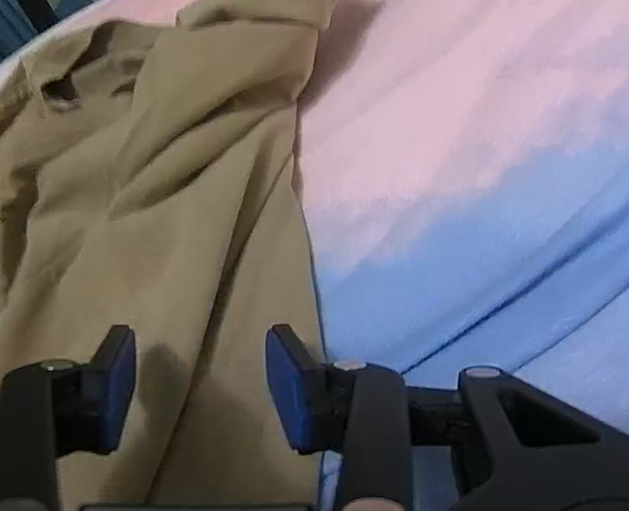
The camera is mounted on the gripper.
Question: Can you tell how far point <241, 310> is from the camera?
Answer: about 0.203 meters

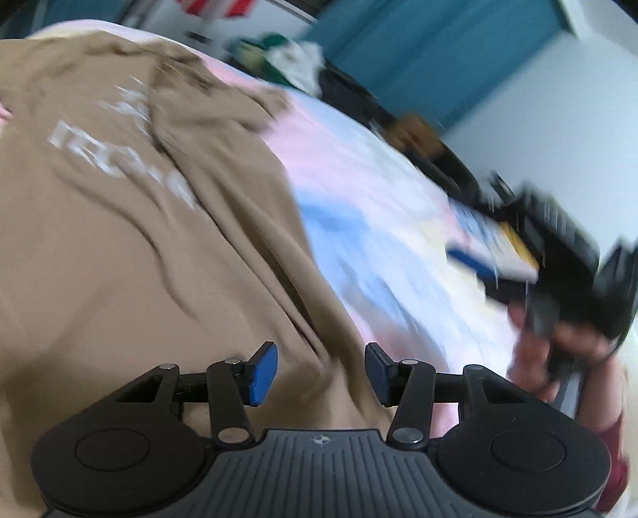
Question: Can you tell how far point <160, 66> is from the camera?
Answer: about 0.323 meters

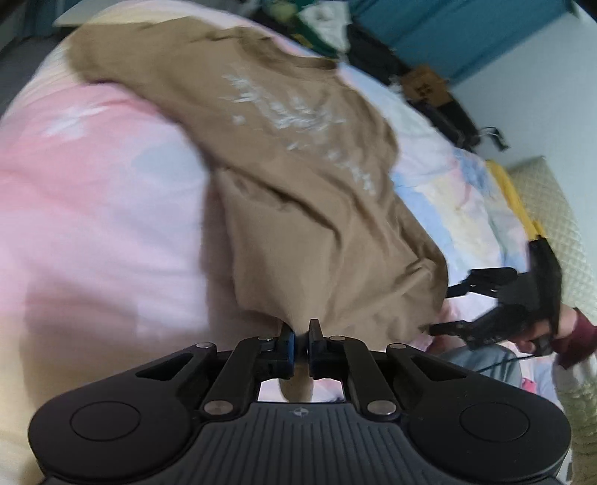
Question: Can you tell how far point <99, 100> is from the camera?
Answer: about 0.220 meters

